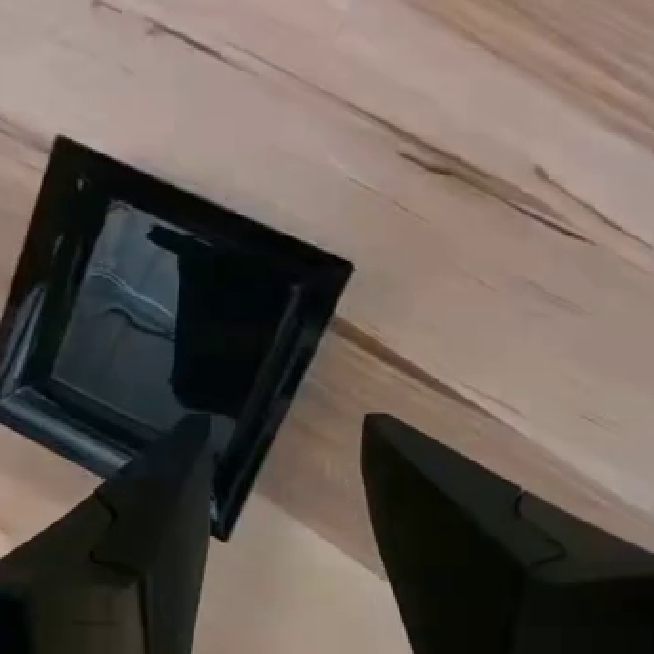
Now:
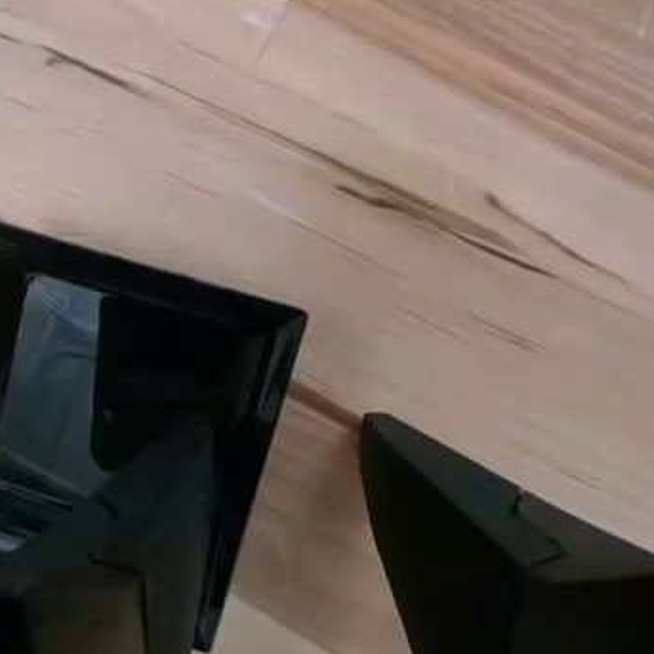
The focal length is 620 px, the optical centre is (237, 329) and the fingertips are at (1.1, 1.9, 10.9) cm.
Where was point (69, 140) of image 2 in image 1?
[163, 100]
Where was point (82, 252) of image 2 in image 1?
[163, 185]
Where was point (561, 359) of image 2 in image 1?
[590, 316]
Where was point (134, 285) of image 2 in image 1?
[205, 221]
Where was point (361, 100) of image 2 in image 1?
[426, 75]
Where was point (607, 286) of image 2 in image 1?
[638, 253]
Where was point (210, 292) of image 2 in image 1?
[271, 236]
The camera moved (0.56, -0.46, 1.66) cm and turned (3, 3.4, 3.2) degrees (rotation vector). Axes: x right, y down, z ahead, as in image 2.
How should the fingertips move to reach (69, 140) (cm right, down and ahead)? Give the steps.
Match in image 1: (163, 100)
Lens distortion: small
With the camera's turn undone = (163, 100) rotated by (-3, -3.4, -3.2) degrees = (115, 140)
Disparity in x = 115 - 69 = 46 px
Pixels from centre = 115 - 237 = -122 px
Depth = (focal length * move right - pixels from centre * move ahead) / disparity = (620 * 0.56 - (-122) * 1.66) / 46 = (347.2 - (-202.52)) / 46 = 549.72 / 46 = 12.0 cm
Right of the camera = (x - centre x) * depth / focal length = (69 - 237) * 12.0 / 620 = -3.3 cm
Down from the camera = (y - centre y) * depth / focal length = (140 - 329) * 12.0 / 620 = -3.7 cm
Offset = (right, down, depth) - fingertips = (-3.3, -3.7, 12.0) - (1.1, 1.9, 10.9) = (-4.4, -5.6, 1.1) cm
Between the fingers? no
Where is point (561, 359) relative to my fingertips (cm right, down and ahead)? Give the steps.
Match in image 1: (590, 316)
Lens distortion: small
With the camera's turn undone = (590, 316) rotated by (-3, -3.4, -3.2) degrees = (542, 330)
Disparity in y = 330 - 359 = -29 px
Pixels from centre = 330 - 329 = 1 px
Depth = (focal length * move down - pixels from centre * move ahead) / disparity = (620 * (-0.46) - 1 * 1.66) / (-29) = (-285.2 - 1.66) / (-29) = -286.86 / (-29) = 9.9 cm
Right of the camera = (x - centre x) * depth / focal length = (561 - 237) * 9.9 / 620 = 5.2 cm
Down from the camera = (y - centre y) * depth / focal length = (359 - 329) * 9.9 / 620 = 0.5 cm
Offset = (right, down, depth) - fingertips = (5.2, 0.5, 9.9) - (1.1, 1.9, 10.9) = (4.1, -1.4, -1.0) cm
Between the fingers? maybe
